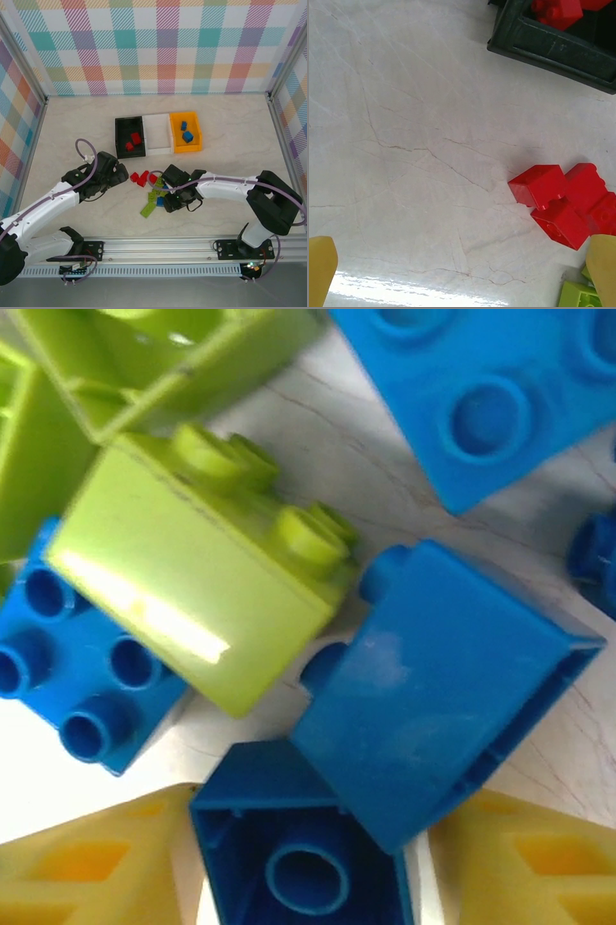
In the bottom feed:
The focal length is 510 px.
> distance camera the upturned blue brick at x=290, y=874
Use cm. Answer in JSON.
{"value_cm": 8.0}
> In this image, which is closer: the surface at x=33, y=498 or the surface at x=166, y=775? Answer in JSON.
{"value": "surface at x=33, y=498"}
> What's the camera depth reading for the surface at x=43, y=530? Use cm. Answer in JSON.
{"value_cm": 7.5}
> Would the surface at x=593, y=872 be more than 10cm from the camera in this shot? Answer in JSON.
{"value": false}
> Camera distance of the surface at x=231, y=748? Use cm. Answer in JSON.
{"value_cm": 9.5}
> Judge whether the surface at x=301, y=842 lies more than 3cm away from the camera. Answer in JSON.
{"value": true}
